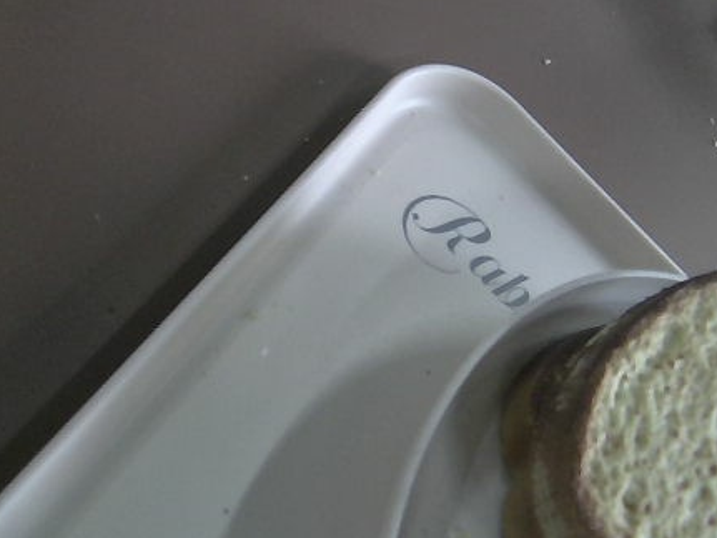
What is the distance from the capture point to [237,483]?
0.17 m

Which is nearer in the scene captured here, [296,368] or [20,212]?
[20,212]

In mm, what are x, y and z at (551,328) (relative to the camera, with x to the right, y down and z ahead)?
(51, 16, 209)

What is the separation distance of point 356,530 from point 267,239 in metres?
0.07

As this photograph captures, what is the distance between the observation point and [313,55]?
0.757ft

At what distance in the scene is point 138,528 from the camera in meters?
0.16

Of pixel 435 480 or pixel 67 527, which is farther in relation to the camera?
pixel 435 480

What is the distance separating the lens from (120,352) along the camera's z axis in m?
0.17

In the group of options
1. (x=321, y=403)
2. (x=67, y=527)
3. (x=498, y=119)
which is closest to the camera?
(x=67, y=527)

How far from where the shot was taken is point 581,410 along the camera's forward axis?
0.516ft

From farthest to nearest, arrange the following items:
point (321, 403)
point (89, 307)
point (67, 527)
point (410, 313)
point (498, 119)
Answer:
1. point (498, 119)
2. point (410, 313)
3. point (321, 403)
4. point (89, 307)
5. point (67, 527)

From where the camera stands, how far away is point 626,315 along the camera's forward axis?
171 mm

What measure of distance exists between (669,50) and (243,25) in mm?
195

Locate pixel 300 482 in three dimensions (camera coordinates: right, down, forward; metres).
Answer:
(-0.014, 0.050, 0.183)

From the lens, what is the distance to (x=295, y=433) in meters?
0.19

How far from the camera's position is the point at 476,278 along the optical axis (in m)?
0.23

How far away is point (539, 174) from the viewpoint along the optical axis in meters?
0.26

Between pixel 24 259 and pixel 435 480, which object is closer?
pixel 24 259

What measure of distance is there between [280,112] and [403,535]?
117 mm

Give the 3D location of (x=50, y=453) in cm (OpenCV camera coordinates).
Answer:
(-5.9, 3.5, 14.6)

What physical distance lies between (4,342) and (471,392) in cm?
11.2

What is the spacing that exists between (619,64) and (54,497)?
25.8 centimetres
